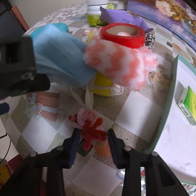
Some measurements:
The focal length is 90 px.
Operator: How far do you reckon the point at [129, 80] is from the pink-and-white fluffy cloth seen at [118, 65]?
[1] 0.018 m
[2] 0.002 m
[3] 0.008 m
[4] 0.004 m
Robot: 1
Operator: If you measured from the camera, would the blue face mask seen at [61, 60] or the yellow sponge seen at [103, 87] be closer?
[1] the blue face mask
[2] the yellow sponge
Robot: 1
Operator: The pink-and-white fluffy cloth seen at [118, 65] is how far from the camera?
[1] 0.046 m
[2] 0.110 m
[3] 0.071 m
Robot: 3
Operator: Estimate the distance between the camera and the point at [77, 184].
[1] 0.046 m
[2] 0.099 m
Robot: 2
